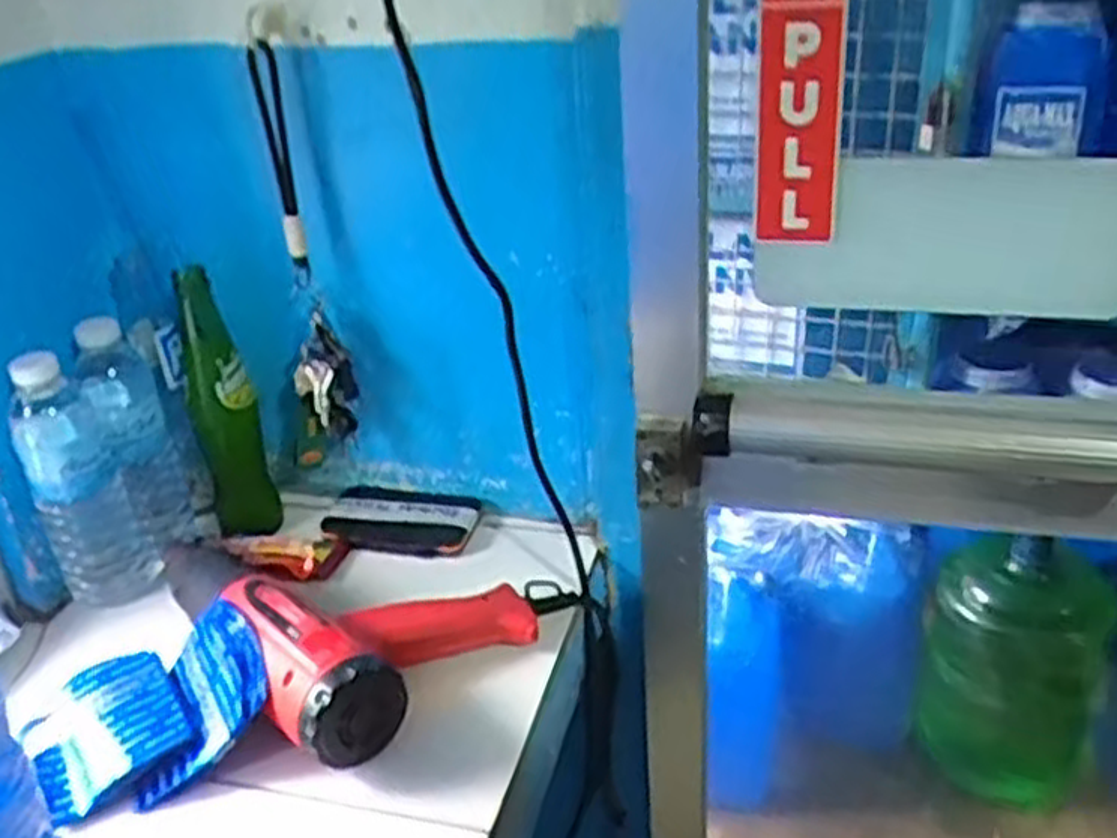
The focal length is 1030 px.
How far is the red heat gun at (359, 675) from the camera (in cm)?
75.0
